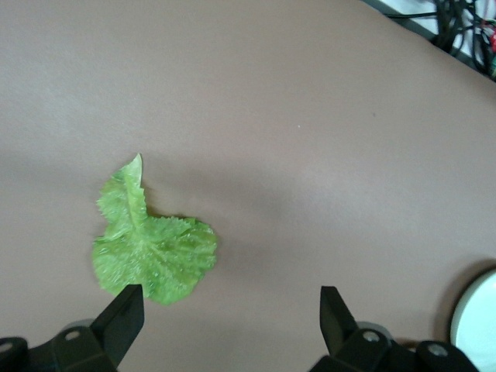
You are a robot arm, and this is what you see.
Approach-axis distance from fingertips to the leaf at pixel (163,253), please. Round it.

0.17m

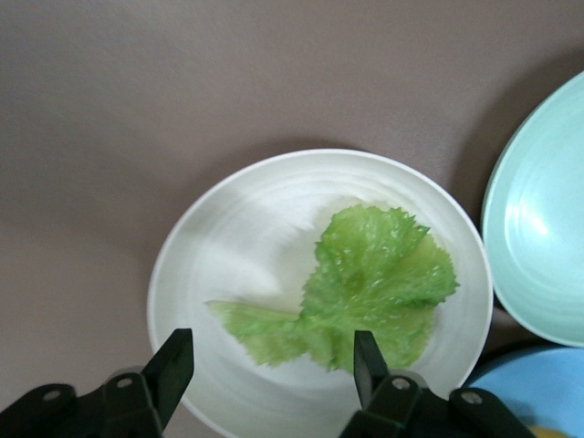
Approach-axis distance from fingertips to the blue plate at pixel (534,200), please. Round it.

0.08m

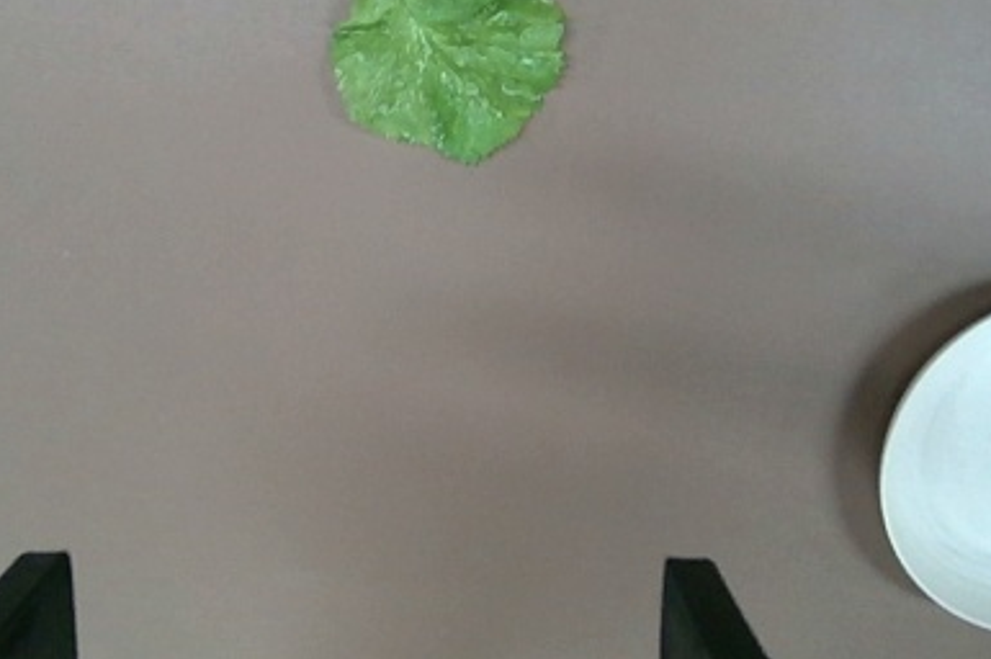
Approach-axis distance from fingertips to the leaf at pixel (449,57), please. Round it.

0.42m

